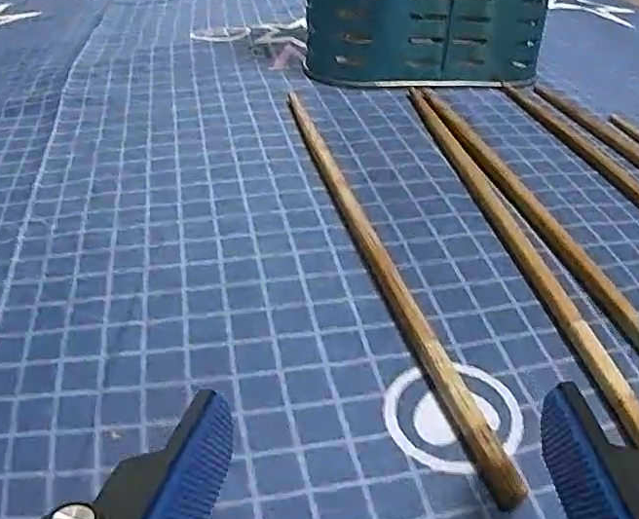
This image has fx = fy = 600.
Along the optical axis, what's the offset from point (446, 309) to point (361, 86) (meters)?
0.136m

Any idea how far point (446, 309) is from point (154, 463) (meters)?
0.111m

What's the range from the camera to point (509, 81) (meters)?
0.331m

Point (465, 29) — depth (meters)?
0.305m

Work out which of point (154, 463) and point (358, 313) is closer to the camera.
Point (154, 463)

